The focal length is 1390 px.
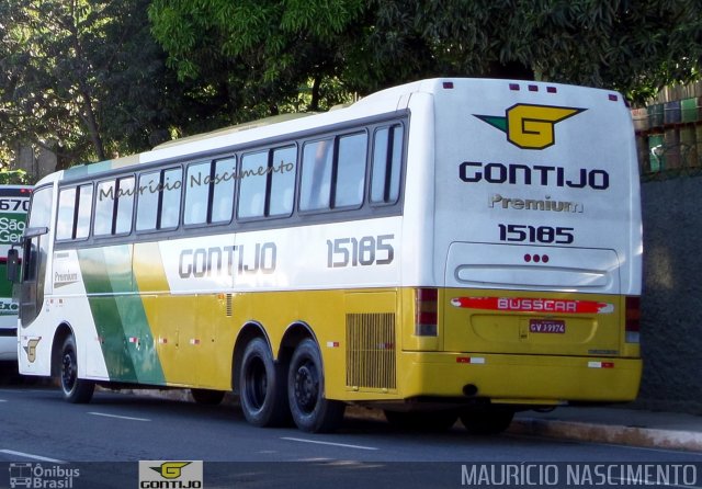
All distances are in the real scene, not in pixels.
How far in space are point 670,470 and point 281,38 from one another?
11.5m

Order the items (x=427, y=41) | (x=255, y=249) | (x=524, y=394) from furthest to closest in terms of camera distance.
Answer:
1. (x=427, y=41)
2. (x=255, y=249)
3. (x=524, y=394)

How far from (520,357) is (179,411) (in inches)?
283

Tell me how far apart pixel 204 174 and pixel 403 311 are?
4.93 meters

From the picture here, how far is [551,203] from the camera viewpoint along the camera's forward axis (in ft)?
44.3

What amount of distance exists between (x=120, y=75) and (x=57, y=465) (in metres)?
15.0

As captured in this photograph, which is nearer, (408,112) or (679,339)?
(408,112)

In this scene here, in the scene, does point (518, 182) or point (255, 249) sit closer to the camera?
point (518, 182)

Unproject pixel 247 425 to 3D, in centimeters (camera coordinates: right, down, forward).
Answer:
(-121, 211, 1614)

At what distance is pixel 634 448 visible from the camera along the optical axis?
1352cm

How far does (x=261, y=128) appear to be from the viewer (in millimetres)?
16234

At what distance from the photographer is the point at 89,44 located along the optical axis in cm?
2667

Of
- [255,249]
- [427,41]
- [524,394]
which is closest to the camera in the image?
[524,394]

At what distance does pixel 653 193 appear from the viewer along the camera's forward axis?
16.9 meters

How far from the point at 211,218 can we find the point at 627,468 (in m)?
7.12

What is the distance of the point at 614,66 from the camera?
56.3 ft

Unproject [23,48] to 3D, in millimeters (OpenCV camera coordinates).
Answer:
(-6667, -3987, 28234)

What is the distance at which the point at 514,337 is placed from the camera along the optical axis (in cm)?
1329

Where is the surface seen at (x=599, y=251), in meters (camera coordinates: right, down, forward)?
(2.45, 0.07, 13.67)

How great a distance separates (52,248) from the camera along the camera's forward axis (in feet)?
69.5

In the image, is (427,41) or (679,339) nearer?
(679,339)

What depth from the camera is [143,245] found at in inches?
725

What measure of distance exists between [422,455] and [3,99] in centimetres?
1905
